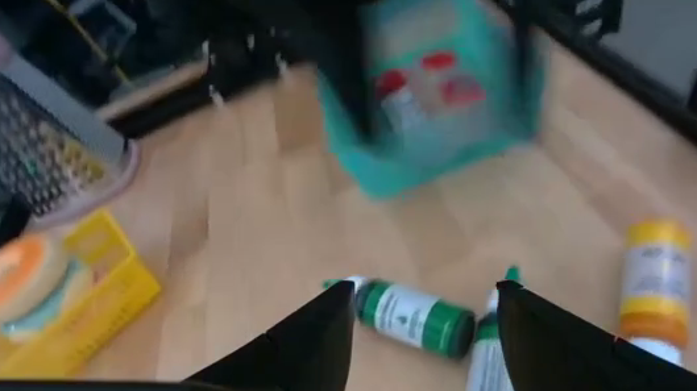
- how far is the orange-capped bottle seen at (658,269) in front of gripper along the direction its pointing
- Estimated 4.9in.
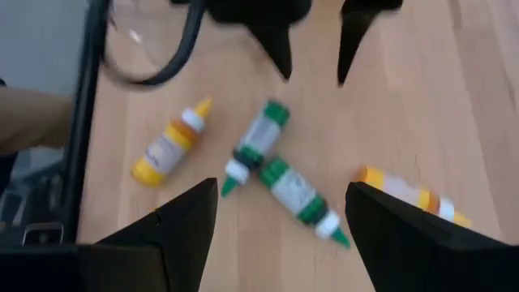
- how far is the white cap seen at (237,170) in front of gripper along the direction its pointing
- Estimated 6.2in.
